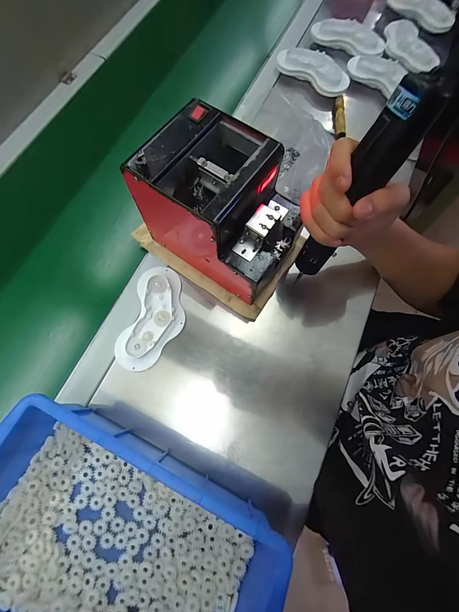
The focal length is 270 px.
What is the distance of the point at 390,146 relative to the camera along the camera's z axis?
21.8cm

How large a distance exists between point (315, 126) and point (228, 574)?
2.044ft

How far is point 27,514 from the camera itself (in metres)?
0.289

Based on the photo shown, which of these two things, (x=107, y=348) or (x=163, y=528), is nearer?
(x=163, y=528)

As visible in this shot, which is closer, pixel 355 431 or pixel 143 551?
pixel 143 551

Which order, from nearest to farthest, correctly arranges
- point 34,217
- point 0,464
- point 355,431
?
1. point 0,464
2. point 355,431
3. point 34,217

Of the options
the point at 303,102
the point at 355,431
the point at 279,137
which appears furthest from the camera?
the point at 303,102

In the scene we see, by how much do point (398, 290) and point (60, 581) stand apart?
55.3 centimetres

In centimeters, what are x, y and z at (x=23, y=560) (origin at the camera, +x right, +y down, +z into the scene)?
(-21.6, 26.6, 27.7)

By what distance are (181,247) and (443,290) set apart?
391 millimetres

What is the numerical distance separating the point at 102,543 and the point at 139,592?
2.44 inches

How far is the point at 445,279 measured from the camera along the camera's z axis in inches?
14.92

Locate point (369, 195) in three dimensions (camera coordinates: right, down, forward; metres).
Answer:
(0.126, -0.100, 0.239)

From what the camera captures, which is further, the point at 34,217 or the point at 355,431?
the point at 34,217

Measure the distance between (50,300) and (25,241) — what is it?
287mm

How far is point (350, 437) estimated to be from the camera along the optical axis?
354 mm

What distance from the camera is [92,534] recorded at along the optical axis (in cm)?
29.5

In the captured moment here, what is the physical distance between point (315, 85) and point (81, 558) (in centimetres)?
80.0

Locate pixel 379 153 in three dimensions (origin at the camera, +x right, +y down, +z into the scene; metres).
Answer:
(0.127, -0.129, 0.224)

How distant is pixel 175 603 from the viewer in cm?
27.5

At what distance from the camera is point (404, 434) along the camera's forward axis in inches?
10.54

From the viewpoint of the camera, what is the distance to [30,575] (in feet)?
0.901

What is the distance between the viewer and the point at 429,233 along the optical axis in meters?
1.018
